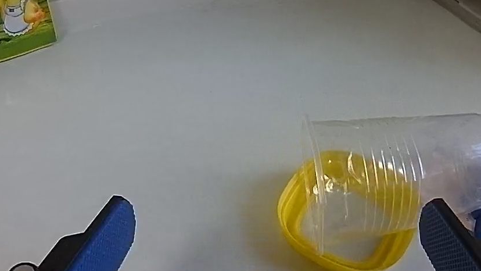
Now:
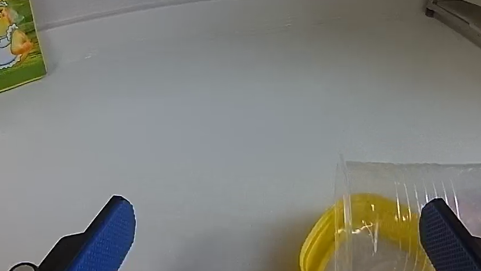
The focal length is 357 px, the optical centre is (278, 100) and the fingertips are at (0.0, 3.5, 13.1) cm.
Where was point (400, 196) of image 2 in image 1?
[365, 152]
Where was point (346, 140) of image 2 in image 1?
[328, 103]
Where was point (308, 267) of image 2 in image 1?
[286, 220]
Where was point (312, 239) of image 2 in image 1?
[290, 191]
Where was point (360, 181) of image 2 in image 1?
[325, 138]
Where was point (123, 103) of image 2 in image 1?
[128, 67]
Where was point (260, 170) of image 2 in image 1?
[246, 130]
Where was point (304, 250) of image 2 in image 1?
[281, 204]
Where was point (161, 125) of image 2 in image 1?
[161, 89]
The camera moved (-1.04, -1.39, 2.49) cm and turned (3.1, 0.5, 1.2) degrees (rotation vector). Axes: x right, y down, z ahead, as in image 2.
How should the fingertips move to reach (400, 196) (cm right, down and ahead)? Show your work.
In image 1: (365, 152)
Lens distortion: too large to triangulate
Depth: about 12.9 cm
Right of the camera: about 4.8 cm
Down from the camera: about 3.7 cm
Offset = (right, down, depth) - fingertips = (4.8, 3.7, 12.9) - (0.0, 3.5, 13.1) = (4.8, 0.2, -0.2) cm
Would closing now pinch that exact spot? maybe
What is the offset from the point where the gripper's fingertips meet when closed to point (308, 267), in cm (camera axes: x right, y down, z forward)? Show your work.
In image 1: (286, 220)
Lens distortion: too large to triangulate
Depth: about 16.1 cm
Right of the camera: about 1.5 cm
Down from the camera: about 8.2 cm
Offset = (right, down, depth) - fingertips = (1.5, 8.2, 16.1) - (0.0, 3.5, 13.1) = (1.5, 4.7, 3.0) cm
Would closing now pinch that exact spot? no
